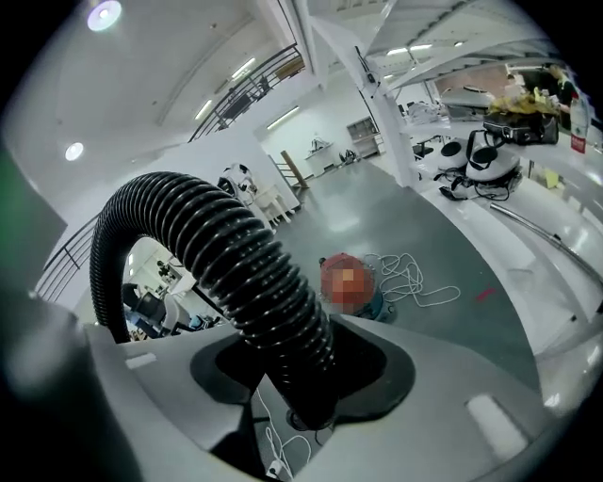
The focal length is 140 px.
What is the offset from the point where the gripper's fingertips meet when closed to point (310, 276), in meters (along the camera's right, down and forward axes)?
(0.096, 0.267, 1.312)

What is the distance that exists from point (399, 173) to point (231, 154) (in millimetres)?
2980

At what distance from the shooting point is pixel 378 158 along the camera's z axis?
366.2 centimetres

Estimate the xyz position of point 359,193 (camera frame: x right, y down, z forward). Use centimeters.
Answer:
(92.1, -81.9, 211.1)

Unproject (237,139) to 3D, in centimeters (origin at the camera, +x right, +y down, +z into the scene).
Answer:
(-125.9, -208.0, 231.1)

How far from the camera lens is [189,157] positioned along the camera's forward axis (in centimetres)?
245.0

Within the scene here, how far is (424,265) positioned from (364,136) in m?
5.033

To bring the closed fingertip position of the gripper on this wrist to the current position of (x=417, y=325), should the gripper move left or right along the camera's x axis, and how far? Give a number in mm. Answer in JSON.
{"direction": "right", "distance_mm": 663}

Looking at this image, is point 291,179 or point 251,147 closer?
point 251,147

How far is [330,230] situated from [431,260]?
3.904 feet

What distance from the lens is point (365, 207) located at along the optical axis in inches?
68.44

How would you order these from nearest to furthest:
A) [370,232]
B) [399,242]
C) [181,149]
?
[399,242]
[370,232]
[181,149]

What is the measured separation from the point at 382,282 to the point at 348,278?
0.475 m

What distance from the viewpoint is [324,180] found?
378.2 cm

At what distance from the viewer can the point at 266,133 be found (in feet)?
13.865

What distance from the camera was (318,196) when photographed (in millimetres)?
3019

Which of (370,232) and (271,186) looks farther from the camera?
(271,186)

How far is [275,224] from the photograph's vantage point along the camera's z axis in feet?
10.285

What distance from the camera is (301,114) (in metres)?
3.769

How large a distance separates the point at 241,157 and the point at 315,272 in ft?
8.750

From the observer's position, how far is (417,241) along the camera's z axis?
969mm

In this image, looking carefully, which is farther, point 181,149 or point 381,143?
point 381,143

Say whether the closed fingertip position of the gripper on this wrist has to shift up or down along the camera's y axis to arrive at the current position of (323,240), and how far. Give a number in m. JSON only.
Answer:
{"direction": "up", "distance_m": 0.104}

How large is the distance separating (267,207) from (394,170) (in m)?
2.337

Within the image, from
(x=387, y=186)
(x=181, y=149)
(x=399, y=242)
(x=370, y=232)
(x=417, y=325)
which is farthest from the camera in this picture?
(x=181, y=149)

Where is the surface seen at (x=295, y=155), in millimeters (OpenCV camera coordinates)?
(-222, -3169, 4591)

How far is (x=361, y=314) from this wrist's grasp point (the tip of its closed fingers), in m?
0.652
